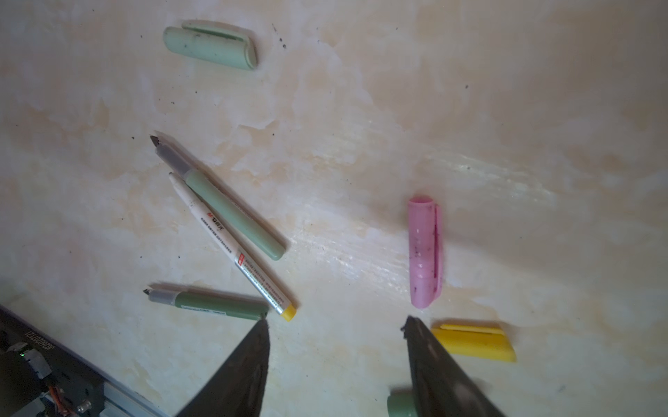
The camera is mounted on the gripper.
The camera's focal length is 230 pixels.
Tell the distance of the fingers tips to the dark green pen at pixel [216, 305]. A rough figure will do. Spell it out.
thirteen centimetres
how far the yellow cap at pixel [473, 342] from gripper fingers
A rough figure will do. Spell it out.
nine centimetres
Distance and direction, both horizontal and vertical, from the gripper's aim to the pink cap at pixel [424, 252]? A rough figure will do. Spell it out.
right: five centimetres / up: one centimetre
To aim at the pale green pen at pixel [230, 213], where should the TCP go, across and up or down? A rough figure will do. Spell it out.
left: seven centimetres / up: one centimetre
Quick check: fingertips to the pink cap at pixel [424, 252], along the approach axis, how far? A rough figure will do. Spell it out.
three centimetres
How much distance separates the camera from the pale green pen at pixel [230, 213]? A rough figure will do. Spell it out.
fifteen centimetres
